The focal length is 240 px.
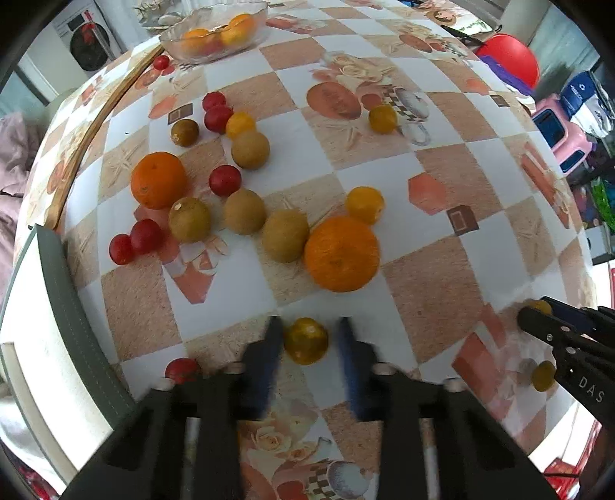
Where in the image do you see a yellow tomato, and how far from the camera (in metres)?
[306, 340], 0.109 metres

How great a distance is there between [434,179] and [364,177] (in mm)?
54

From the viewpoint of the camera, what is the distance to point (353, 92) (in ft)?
0.53

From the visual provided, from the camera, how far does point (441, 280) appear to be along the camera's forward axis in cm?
13.3

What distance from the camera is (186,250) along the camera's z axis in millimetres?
135

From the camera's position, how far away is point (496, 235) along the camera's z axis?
0.14 m

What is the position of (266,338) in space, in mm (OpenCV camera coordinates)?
(-20, 34, 102)

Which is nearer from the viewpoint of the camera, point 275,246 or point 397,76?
point 275,246

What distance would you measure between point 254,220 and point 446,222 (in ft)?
0.40

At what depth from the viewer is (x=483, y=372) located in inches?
4.74

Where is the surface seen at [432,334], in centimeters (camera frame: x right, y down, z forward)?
(7.5, 4.4, 12.6)

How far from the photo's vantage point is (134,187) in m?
0.11

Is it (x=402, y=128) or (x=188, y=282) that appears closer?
(x=188, y=282)

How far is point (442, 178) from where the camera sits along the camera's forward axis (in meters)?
0.15

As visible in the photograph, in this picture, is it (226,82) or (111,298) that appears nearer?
(111,298)

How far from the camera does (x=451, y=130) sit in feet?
0.51

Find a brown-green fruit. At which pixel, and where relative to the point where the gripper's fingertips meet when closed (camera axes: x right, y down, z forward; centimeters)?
(285, 235), offset (-1.2, -4.8, -1.5)

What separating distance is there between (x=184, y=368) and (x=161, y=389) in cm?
5.1

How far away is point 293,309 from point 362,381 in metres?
0.06
